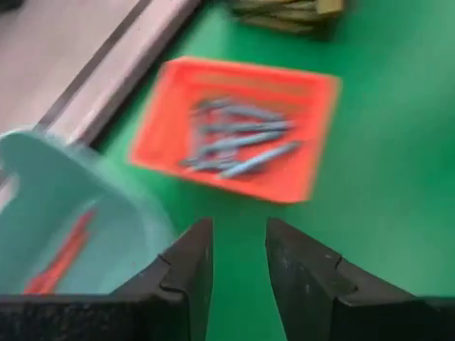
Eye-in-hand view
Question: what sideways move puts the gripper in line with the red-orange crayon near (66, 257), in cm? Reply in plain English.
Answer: The left/right displacement of the red-orange crayon near (66, 257) relative to the tool tip is 16.0 cm to the left.

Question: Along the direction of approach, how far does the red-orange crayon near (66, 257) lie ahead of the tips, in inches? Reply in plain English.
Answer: To be level with the red-orange crayon near (66, 257), the gripper must still advance 6.8 in.

